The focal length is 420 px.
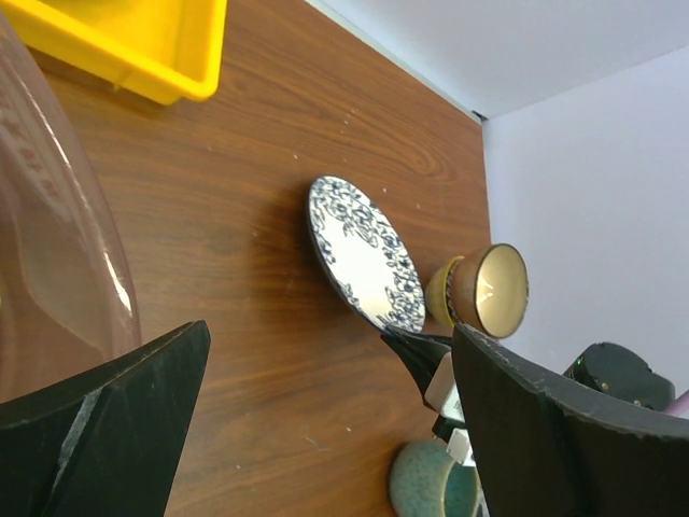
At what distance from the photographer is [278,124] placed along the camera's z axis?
0.480 m

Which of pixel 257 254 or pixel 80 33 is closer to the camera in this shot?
pixel 80 33

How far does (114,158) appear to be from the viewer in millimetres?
344

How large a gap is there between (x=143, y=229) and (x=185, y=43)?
0.176m

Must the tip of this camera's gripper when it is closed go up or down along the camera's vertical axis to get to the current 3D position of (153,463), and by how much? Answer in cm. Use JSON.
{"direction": "down", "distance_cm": 2.7}

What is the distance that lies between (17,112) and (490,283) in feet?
1.749

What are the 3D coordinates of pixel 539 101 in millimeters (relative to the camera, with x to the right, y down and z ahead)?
(398, -338, 879)

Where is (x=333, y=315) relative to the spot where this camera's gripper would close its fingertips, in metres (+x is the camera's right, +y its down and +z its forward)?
(-0.014, 0.039, 0.358)

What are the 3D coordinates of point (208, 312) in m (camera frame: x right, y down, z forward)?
(-0.133, 0.047, 0.388)

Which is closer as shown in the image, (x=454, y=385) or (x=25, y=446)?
(x=25, y=446)

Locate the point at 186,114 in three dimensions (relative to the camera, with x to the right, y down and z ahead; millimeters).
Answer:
(-157, -140, 397)

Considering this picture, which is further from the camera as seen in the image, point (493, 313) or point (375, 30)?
point (375, 30)

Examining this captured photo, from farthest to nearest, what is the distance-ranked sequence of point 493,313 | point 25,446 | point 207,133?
point 493,313 → point 207,133 → point 25,446

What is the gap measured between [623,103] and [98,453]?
946mm

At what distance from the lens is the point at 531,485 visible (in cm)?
8.6

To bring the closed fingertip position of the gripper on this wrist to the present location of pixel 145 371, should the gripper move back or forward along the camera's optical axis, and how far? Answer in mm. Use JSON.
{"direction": "back", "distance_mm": 47}

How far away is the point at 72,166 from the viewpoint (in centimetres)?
18.0

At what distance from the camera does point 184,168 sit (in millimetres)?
388

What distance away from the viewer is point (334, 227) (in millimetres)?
487

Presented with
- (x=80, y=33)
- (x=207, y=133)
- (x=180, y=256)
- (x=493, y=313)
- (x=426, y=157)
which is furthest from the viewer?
(x=426, y=157)

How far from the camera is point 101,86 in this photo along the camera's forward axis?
1.126 feet

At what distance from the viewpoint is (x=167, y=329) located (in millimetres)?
359

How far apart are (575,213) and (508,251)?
333mm

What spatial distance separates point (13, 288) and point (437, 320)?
510 mm

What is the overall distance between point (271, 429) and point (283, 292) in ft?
0.459

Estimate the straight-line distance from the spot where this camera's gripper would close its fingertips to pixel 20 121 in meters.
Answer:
0.165

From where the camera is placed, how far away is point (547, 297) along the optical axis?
0.835 metres
